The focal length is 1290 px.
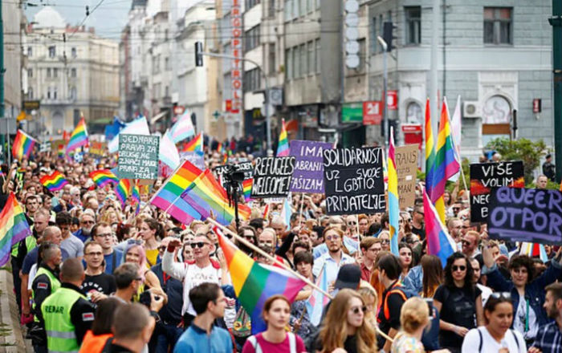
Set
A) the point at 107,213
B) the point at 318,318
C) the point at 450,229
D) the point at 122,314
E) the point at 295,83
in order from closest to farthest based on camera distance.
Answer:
1. the point at 122,314
2. the point at 318,318
3. the point at 450,229
4. the point at 107,213
5. the point at 295,83

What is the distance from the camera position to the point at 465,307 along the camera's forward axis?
9508 mm

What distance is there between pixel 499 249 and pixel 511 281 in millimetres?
2241

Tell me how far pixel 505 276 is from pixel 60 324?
414cm

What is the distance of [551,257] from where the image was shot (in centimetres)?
1244

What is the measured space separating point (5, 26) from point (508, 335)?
177 feet

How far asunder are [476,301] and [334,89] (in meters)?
42.1

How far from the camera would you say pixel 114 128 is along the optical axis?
40531mm

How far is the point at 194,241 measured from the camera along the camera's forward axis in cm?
1068

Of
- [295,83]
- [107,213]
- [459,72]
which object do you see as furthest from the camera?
[295,83]

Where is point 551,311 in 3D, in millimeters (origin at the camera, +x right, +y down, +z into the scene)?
(1775, 889, 8445)

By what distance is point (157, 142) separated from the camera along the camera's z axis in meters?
19.9

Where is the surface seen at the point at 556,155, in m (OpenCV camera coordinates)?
(3.52, -0.27, 16.39)

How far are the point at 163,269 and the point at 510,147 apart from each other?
21.2 meters

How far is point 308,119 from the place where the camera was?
54969 mm

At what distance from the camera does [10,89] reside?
5994 cm

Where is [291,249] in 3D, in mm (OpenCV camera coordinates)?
(98, 659, 11664)

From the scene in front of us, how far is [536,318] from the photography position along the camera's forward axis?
991 cm

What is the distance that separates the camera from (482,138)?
42.9 meters

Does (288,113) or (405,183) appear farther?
(288,113)

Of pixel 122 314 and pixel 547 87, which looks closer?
pixel 122 314

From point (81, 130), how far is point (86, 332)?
26.0 meters

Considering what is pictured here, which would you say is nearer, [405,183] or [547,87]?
[405,183]
